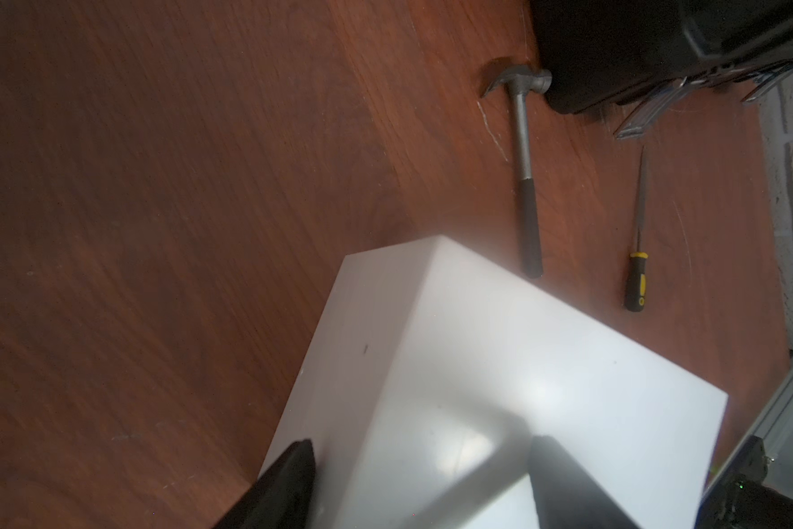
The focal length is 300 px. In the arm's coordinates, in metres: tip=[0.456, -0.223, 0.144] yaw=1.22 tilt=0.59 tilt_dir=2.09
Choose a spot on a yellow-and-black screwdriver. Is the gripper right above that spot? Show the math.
Yellow-and-black screwdriver: at (636, 279)
Spot straight below the gripper: (425, 444)
Offset right in the picture ≈ 0.303 m
Offset up in the picture ≈ 0.035 m
Picture right, in the arm's axes = (cos(yaw), sin(yaw)) = (cos(1.22), sin(1.22)) = (0.344, 0.939)
Picture up, in the arm's axes = (-sin(yaw), cos(yaw)) = (-0.939, 0.344)
Move = offset right · picture right + offset up · picture up = 0.303 · (0.344, 0.939) + 0.035 · (-0.939, 0.344) = (0.071, 0.297) m
New position = tip + move = (0.456, -0.223) + (0.071, 0.297) = (0.527, 0.074) m
Distance to move = √(0.071² + 0.297²) = 0.305 m
Lined up (within 0.02 m)? 0.305 ≥ 0.02, so no
